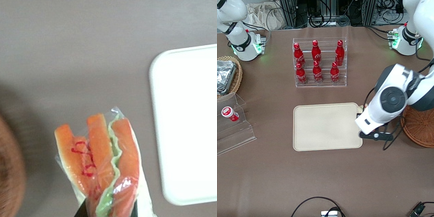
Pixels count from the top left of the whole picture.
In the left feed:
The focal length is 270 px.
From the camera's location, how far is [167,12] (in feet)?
1.262

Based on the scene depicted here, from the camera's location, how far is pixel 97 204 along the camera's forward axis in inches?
5.14

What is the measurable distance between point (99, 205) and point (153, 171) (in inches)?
13.34

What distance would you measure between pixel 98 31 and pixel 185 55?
0.134m

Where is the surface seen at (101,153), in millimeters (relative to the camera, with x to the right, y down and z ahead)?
(-4, 26, 155)

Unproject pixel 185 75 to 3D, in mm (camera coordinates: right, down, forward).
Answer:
(119, -51, 403)

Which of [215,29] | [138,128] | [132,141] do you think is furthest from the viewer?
[138,128]

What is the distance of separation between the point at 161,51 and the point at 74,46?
0.131 meters

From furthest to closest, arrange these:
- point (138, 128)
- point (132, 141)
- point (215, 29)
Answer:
1. point (138, 128)
2. point (215, 29)
3. point (132, 141)

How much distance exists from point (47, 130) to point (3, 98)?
0.084 m

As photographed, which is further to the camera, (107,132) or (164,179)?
(164,179)

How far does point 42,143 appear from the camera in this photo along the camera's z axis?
450 mm

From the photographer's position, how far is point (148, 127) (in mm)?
430

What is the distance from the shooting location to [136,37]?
15.62 inches

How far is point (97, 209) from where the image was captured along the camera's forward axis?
0.412 ft

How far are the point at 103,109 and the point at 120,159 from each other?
0.915 feet

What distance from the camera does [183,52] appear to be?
0.395 meters

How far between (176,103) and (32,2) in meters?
0.258

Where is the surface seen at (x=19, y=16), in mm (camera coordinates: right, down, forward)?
(-127, -133, 403)

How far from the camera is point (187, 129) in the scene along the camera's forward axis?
42.3cm

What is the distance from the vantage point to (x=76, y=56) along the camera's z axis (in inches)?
16.17

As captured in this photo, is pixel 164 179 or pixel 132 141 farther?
pixel 164 179

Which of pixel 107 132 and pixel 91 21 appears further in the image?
pixel 91 21
